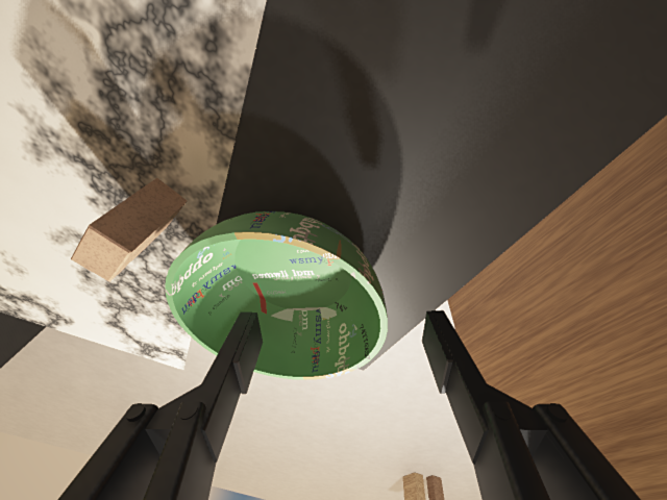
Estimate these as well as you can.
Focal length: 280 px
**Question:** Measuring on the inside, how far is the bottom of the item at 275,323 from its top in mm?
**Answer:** ~44 millimetres

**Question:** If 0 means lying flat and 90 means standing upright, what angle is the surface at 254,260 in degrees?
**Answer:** ~0 degrees

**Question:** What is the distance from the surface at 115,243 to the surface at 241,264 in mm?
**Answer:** ~77 millimetres

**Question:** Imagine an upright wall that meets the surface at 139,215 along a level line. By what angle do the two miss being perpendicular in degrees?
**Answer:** ~90 degrees

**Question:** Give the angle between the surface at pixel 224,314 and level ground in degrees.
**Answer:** ~68 degrees

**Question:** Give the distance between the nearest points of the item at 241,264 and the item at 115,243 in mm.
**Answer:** ~17 millimetres

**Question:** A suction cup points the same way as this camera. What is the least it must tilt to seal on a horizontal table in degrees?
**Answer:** ~38 degrees

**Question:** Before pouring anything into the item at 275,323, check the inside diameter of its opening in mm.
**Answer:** ~118 millimetres

